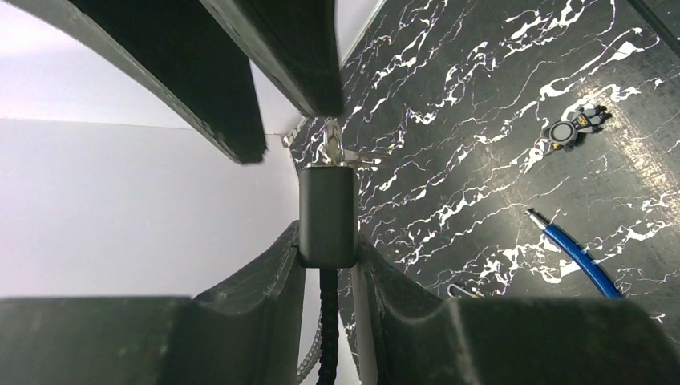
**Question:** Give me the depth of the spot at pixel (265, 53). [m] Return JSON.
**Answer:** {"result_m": 0.087}

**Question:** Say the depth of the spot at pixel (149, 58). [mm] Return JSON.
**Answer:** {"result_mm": 111}

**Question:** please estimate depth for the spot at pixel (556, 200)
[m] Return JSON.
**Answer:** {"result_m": 0.408}

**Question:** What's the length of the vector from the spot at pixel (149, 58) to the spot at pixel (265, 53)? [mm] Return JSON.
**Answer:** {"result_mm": 49}

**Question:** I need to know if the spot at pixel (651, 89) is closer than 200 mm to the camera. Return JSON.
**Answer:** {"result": false}

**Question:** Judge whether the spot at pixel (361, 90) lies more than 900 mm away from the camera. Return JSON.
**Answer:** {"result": false}

